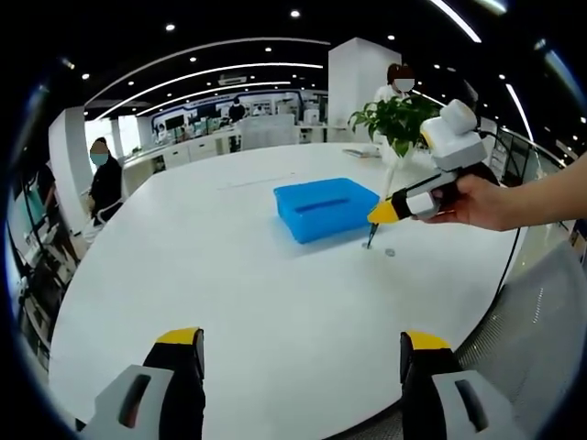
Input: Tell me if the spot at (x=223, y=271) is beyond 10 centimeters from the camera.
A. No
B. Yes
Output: B
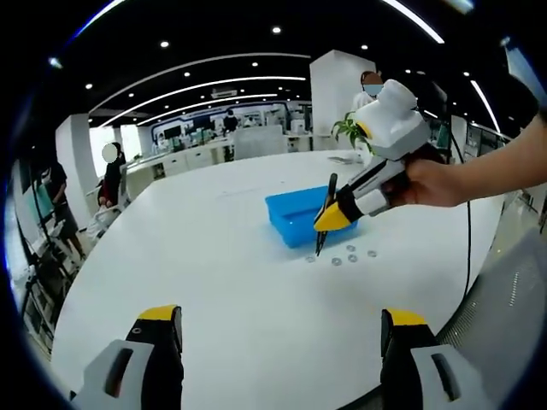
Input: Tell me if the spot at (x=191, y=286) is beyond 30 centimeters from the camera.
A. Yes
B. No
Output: B
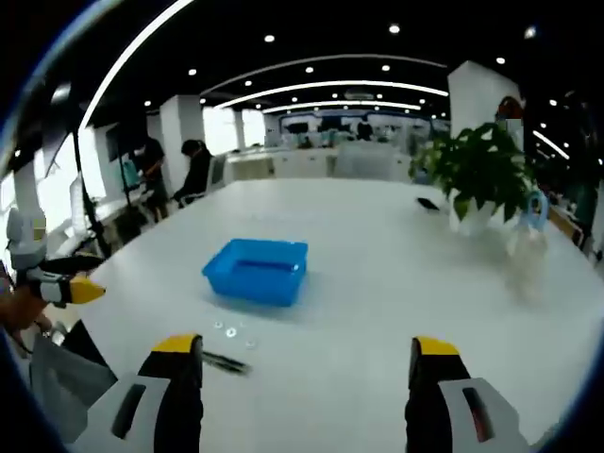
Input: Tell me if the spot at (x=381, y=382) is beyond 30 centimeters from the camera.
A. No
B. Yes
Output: A
